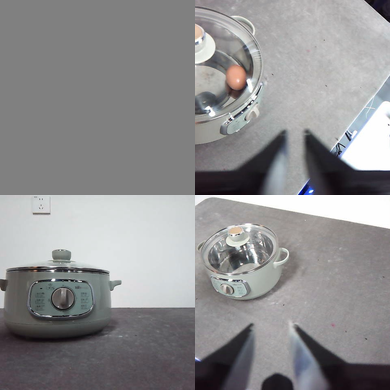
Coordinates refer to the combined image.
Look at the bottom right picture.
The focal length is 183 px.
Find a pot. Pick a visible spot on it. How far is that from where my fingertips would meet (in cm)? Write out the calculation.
Where the fingertips would meet: pixel (274, 327), depth ≈ 13.4 cm
Pot: pixel (259, 282), depth ≈ 52.7 cm
Ahead = object depth − fingertip depth = 52.7 − 13.4 = 39.3 cm
Right of the fingertips ≈ -4.4 cm
Down from the fingertips ≈ -5.4 cm
Total distance = √(ahead² + right² + down²) = √(39.3² + (-4.4)² + (-5.4)²) = 39.9 cm
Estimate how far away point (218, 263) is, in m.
0.609
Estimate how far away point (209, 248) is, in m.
0.584
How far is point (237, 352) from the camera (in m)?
0.086
